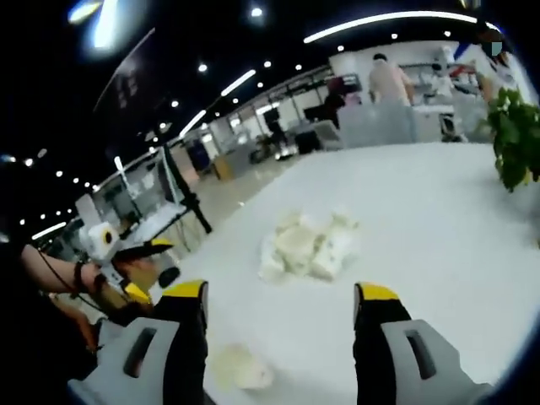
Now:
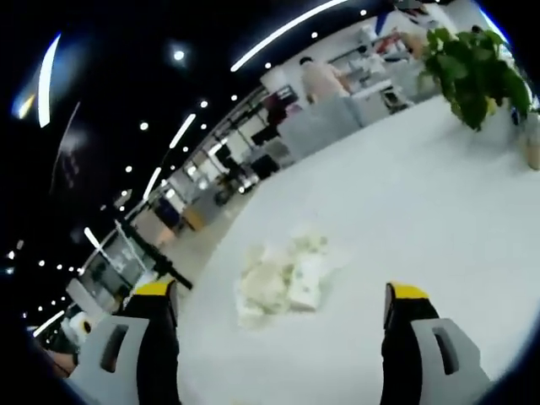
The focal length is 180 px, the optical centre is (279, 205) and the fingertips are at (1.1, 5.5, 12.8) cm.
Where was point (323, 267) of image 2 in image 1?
[349, 246]
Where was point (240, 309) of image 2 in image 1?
[266, 259]
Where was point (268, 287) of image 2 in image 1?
[300, 247]
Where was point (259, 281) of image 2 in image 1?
[294, 239]
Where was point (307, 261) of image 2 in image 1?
[339, 236]
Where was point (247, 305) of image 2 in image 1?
[274, 258]
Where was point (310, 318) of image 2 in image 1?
[325, 286]
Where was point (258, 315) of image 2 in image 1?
[280, 269]
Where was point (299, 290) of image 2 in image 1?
[327, 258]
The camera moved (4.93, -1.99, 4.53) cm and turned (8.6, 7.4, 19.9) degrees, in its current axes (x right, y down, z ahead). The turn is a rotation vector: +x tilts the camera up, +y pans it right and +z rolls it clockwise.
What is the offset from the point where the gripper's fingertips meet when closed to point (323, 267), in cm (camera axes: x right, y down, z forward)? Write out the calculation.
In image 1: (349, 246)
Lens distortion: too large to triangulate
Estimated depth ≈ 27.3 cm
Right of the camera ≈ 7.1 cm
Down from the camera ≈ 10.1 cm
From the fingertips = (right, down, depth) − fingertips = (7.1, 10.1, 27.3) − (1.1, 5.5, 12.8) = (6.0, 4.6, 14.5) cm
Would closing now pinch that exact spot? no
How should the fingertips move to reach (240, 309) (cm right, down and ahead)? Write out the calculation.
In image 1: (266, 259)
Lens distortion: too large to triangulate
Estimated depth ≈ 28.7 cm
Right of the camera ≈ -7.2 cm
Down from the camera ≈ 19.2 cm
From the fingertips = (right, down, depth) − fingertips = (-7.2, 19.2, 28.7) − (1.1, 5.5, 12.8) = (-8.3, 13.7, 15.9) cm
Would closing now pinch that exact spot? no
